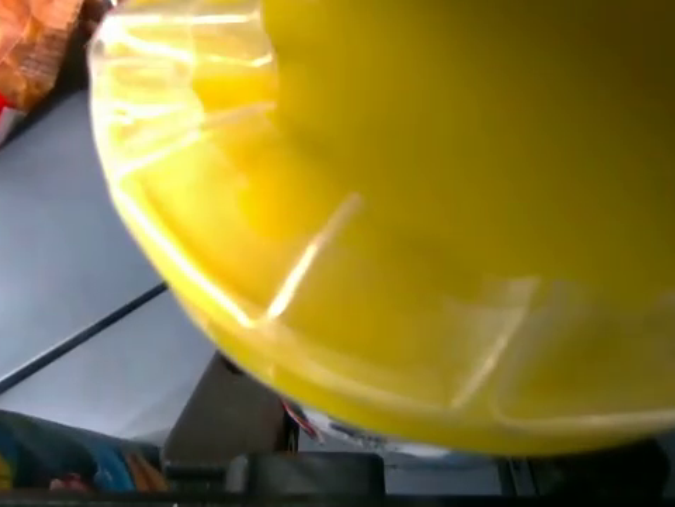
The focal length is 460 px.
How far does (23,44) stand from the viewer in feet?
0.988

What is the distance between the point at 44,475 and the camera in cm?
13.7

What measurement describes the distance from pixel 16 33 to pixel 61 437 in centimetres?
26.5

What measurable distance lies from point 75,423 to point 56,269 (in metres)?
0.096

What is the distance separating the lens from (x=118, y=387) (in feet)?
0.793

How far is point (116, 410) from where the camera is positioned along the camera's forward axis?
23.6 centimetres

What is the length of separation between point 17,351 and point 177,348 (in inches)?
3.44

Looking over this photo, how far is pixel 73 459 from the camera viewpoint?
0.153 meters

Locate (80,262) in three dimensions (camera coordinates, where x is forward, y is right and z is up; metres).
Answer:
(0.282, -0.154, -0.006)

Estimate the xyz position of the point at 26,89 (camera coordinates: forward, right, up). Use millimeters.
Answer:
(323, -214, 113)

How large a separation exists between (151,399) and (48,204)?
15.6 centimetres

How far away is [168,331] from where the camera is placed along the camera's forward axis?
0.257 m

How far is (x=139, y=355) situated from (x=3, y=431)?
117mm

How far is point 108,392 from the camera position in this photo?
0.241m

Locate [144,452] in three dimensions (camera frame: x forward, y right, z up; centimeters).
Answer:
(20.8, -8.6, -8.9)

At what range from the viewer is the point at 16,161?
1.067 feet

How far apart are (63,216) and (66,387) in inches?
4.54

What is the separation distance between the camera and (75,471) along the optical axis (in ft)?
0.493
